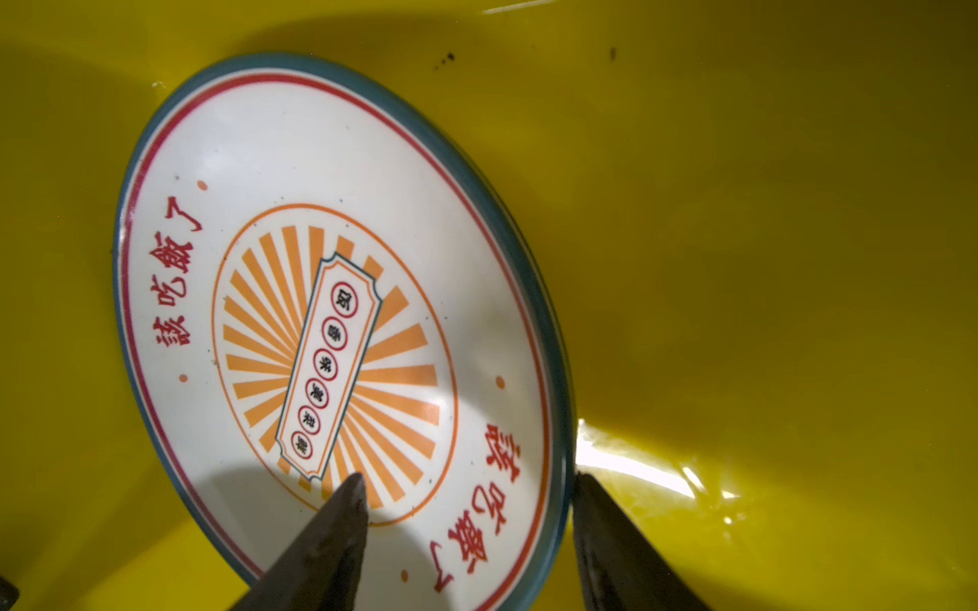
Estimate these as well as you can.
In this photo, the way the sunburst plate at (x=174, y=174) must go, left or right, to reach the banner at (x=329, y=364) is right.
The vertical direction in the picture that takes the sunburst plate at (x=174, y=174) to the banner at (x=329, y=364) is down.
